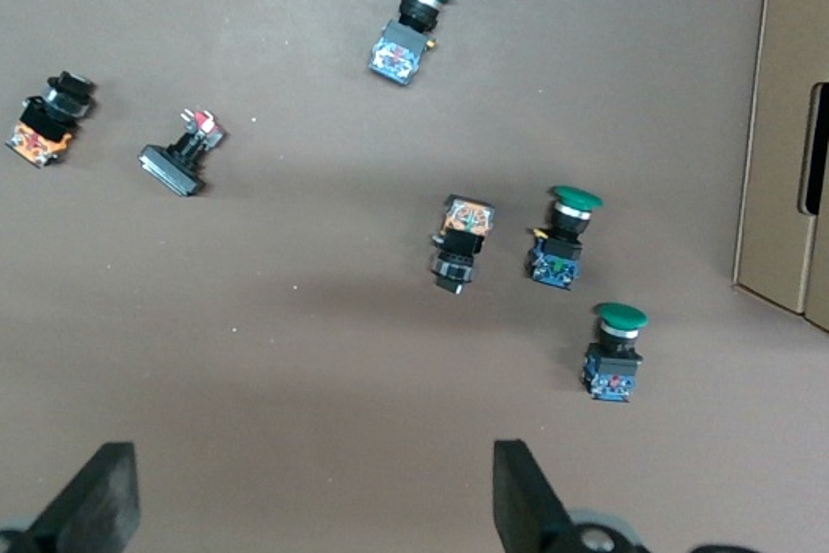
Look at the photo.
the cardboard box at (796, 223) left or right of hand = right
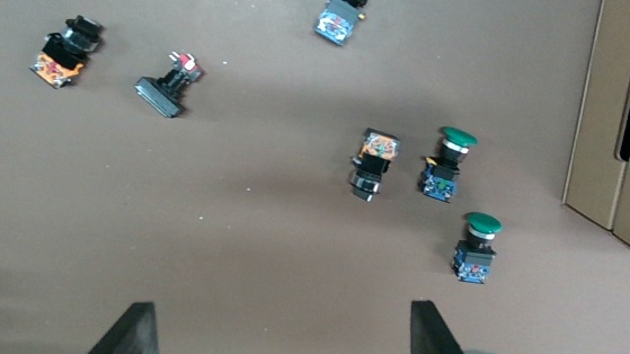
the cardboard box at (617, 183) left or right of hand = right
